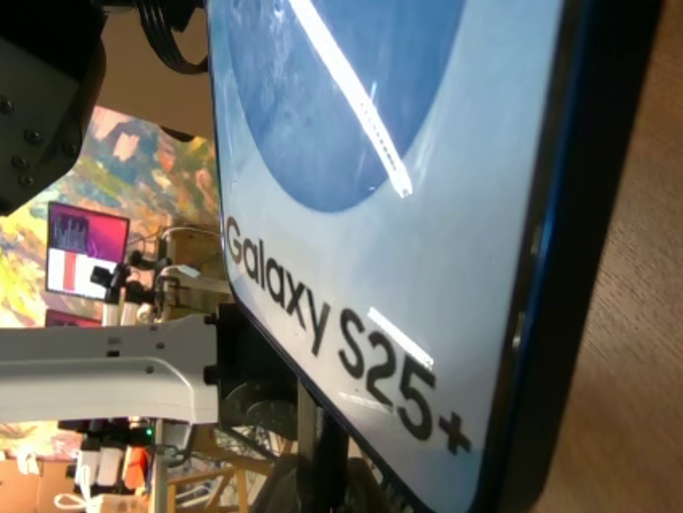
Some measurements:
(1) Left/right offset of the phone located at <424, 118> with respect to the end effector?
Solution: 1.0 cm right.
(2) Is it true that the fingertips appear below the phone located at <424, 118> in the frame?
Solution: Yes.
